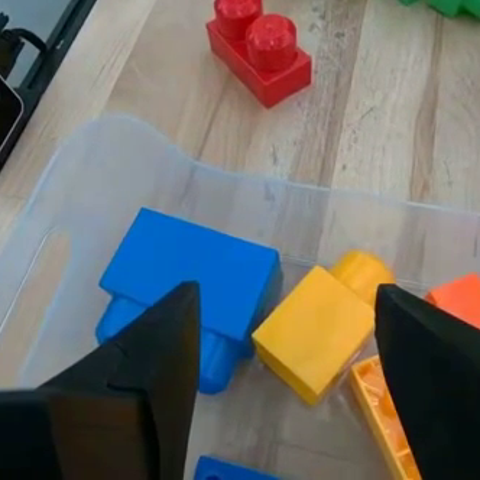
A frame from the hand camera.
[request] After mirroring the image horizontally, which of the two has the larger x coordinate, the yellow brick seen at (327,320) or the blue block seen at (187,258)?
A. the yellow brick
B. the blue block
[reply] B. the blue block
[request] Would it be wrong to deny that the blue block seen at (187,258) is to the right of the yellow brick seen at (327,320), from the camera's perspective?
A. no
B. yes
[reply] A. no
